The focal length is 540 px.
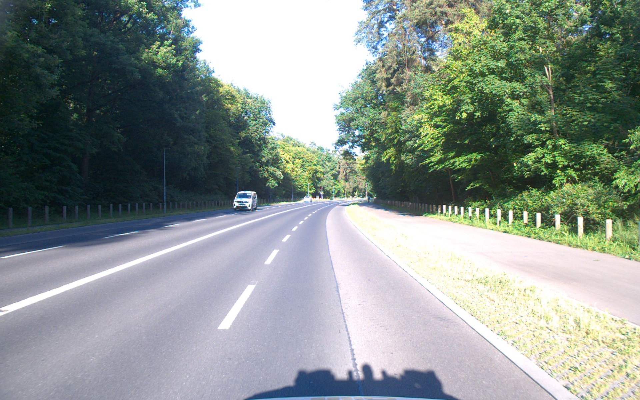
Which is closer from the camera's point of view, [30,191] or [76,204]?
[30,191]

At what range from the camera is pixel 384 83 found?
5658 centimetres

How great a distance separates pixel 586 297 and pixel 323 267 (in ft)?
17.0

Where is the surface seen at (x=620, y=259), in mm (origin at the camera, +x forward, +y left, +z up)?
(12972, -7119, -1437)

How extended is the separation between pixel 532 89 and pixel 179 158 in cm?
3443

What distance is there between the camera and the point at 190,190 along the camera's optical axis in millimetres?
67003

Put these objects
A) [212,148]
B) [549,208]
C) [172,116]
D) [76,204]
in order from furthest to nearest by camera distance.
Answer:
[212,148] > [172,116] > [76,204] > [549,208]

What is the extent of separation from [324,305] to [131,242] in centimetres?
1064

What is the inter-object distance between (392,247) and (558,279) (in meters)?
6.63

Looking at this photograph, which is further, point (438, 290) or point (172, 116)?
point (172, 116)

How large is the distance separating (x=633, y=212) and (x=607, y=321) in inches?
479

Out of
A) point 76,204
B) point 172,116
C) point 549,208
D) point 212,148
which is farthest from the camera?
point 212,148

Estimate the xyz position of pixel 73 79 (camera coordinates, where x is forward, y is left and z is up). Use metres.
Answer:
(31.78, 14.85, 6.62)

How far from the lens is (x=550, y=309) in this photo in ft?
23.1

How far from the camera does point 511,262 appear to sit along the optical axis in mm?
12583

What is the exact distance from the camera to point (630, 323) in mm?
6544

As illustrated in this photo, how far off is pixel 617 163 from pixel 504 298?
1438cm

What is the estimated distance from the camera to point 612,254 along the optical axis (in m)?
13.8

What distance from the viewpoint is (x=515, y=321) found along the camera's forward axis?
6709mm

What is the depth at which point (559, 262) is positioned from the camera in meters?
12.4

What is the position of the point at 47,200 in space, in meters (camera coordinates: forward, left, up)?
(32.61, 16.85, -0.19)

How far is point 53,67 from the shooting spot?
63.5 ft

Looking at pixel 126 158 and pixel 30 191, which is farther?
pixel 126 158
